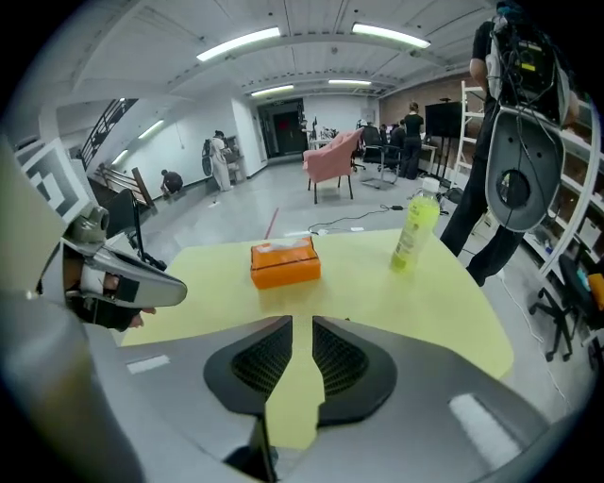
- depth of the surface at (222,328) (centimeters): 25.4
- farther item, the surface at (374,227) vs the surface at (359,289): surface at (374,227)
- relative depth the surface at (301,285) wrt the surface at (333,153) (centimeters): -106.1
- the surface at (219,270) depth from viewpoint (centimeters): 39.2
